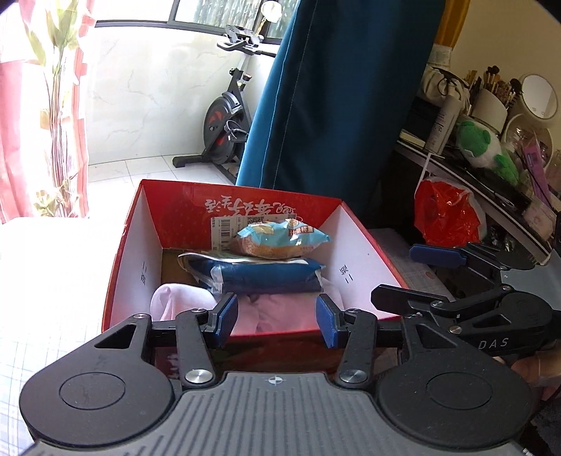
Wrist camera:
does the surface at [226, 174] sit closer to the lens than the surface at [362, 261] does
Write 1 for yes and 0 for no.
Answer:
0
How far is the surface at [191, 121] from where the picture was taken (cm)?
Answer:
180 centimeters
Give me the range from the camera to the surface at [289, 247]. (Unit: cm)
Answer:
33 centimeters
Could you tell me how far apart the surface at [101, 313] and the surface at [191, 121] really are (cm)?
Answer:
187 centimeters
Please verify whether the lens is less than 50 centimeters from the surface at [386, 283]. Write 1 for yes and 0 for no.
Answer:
1
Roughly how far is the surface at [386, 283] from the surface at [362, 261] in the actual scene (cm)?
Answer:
5 centimeters
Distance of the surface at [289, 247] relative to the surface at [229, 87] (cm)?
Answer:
153 centimeters
